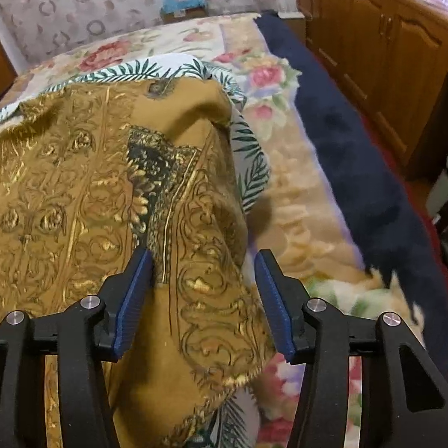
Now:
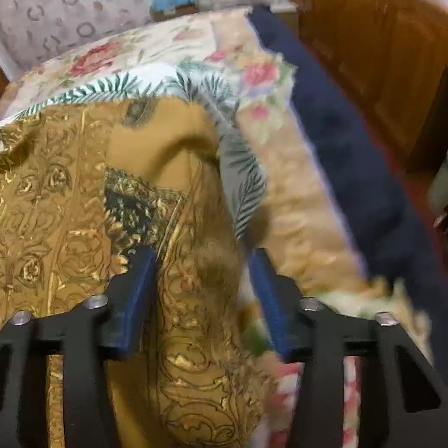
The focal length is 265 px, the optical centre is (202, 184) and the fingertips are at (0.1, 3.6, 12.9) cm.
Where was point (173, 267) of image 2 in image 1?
[192, 202]
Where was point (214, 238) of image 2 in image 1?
[226, 191]
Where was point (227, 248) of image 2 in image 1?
[237, 206]
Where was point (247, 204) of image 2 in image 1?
[252, 190]
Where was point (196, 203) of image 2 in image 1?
[209, 157]
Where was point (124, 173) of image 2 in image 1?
[148, 130]
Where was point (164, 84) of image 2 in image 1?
[182, 69]
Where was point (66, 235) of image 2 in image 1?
[89, 185]
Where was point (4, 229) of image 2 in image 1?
[24, 188]
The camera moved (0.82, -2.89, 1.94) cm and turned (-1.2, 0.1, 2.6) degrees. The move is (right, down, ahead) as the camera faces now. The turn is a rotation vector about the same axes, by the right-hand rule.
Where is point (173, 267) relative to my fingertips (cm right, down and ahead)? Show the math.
Match in image 1: (192, 202)
Lens distortion: small
Corrected for the turn = (192, 202) rotated by (1.2, -0.1, -2.6) degrees = (192, 197)
Shift in y = 197 − 267 = -70 px
Pixels from centre = 197 − 184 = 13 px
Depth = (focal length × move down − pixels from centre × move ahead) / shift = (265 × (-2.89) − 13 × 1.94) / (-70) = (-765.85 − 25.22) / (-70) = -791.07 / (-70) = 11.3 cm
Right of the camera ≈ -1.3 cm
Down from the camera ≈ 3.7 cm
Offset = (right, down, depth) − fingertips = (-1.3, 3.7, 11.3) − (0.1, 3.6, 12.9) = (-1.4, 0.1, -1.6) cm
If I closed now, would that point be between the fingertips? yes
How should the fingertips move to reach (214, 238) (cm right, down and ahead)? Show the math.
Match in image 1: (226, 191)
Lens distortion: small
Corrected for the turn = (226, 191) rotated by (1.2, -0.1, -2.6) degrees = (226, 184)
Shift in y = 184 − 238 = -54 px
Pixels from centre = 184 − 184 = 0 px
Depth = (focal length × move down − pixels from centre × move ahead) / shift = (265 × (-2.89) − 0 × 1.94) / (-54) = (-765.85 − 0) / (-54) = -765.85 / (-54) = 14.2 cm
Right of the camera = (x − centre x) × depth / focal length = (214 − 202) × 14.2 / 265 = 0.6 cm
Down from the camera = (y − centre y) × depth / focal length = (238 − 184) × 14.2 / 265 = 2.9 cm
Offset = (right, down, depth) − fingertips = (0.6, 2.9, 14.2) − (0.1, 3.6, 12.9) = (0.5, -0.7, 1.3) cm
If I closed now, would that point be between the fingertips? maybe
